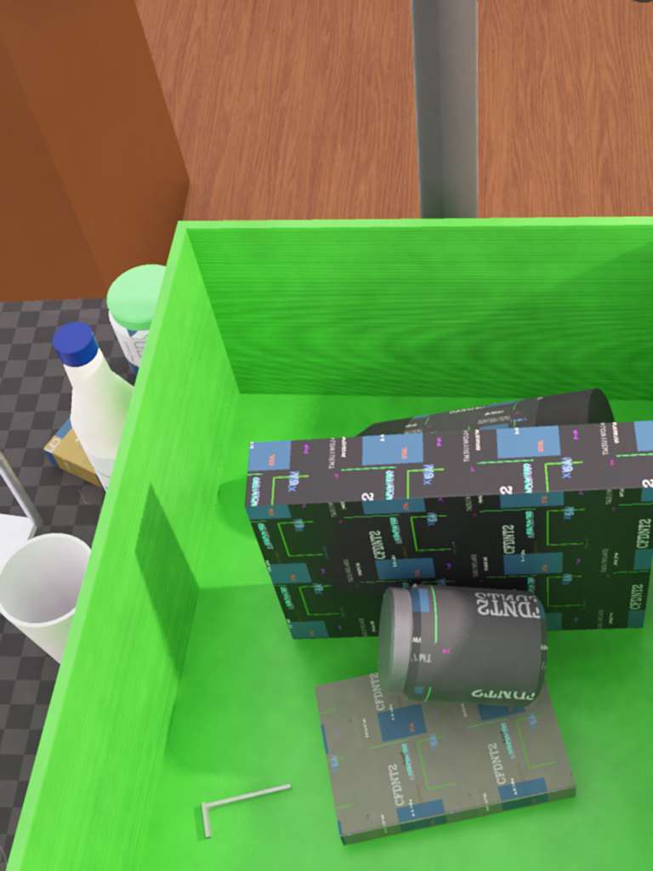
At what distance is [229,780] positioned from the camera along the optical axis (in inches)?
37.89

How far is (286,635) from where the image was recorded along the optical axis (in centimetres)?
102.6

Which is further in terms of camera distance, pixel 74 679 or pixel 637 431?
pixel 637 431

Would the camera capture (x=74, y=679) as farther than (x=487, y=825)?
No

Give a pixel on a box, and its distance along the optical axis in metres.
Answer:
[457, 521], 0.867 metres

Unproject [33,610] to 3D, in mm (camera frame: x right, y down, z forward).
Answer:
(-237, 141, 1027)

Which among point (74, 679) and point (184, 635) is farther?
point (184, 635)

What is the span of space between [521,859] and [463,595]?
190mm

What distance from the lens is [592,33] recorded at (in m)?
2.755

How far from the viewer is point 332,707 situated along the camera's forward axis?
3.156 ft

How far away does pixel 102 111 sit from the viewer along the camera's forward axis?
2.113 m

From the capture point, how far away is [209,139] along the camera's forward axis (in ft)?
8.963

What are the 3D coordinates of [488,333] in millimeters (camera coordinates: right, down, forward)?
(135, -86, 1060)

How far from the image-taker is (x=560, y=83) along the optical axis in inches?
105.37

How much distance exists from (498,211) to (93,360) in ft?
5.476

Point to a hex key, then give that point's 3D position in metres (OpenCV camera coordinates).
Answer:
[235, 800], at (-0.068, 0.273, 0.948)

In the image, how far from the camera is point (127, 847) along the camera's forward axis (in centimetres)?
90.1

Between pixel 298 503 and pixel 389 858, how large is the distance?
271 millimetres

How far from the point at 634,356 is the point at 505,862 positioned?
1.387ft
